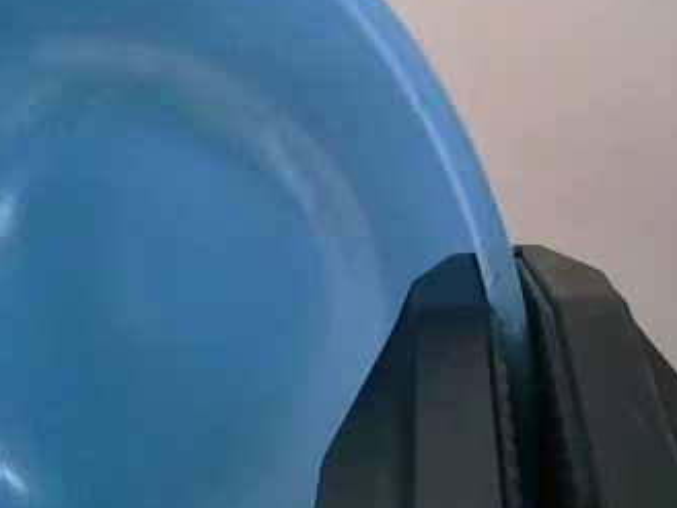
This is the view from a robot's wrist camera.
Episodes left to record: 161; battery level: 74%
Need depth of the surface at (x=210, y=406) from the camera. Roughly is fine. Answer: 14cm
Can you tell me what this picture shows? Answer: A dark gripper pinches the rim of a round blue bowl over a plain, pale beige surface.
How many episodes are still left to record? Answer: 161 episodes
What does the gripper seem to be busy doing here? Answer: Gripping a bowl by its rim
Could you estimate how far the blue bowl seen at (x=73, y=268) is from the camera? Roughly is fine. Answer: 14cm
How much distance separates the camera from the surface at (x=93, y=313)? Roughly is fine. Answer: 14cm
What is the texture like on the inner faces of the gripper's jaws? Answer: Ridged, with small bumps
